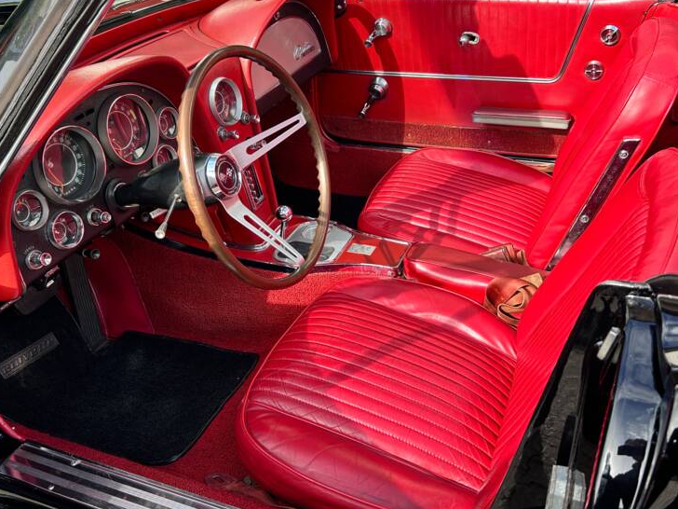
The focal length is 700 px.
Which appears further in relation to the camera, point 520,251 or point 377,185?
point 377,185

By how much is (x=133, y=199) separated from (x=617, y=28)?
5.86 feet

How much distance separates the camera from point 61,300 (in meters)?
2.25

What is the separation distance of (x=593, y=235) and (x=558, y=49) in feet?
4.40

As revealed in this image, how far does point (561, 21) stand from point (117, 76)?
5.38ft

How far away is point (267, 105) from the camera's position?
2422 millimetres

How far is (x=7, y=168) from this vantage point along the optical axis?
1356 millimetres

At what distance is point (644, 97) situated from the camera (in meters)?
1.60

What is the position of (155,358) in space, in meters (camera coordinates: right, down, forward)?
(-0.59, 0.33, 2.31)

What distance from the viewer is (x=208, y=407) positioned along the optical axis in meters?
2.13

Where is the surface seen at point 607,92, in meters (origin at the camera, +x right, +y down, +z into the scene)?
(0.77, -0.46, 1.97)

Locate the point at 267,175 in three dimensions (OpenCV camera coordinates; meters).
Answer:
(-0.24, -0.27, 2.40)

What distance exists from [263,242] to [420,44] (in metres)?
1.10

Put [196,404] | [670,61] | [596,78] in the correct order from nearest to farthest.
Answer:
[670,61]
[196,404]
[596,78]

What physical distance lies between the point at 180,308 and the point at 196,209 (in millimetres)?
967

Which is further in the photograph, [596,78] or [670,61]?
[596,78]

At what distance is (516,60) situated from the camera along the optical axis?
2658 millimetres

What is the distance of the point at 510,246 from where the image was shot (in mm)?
2159

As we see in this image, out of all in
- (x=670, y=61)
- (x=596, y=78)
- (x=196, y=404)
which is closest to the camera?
(x=670, y=61)

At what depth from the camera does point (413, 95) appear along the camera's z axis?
9.45 feet

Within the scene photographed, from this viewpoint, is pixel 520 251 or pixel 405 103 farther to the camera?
pixel 405 103

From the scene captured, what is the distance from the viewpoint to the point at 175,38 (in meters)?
2.19

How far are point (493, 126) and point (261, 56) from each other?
135 cm
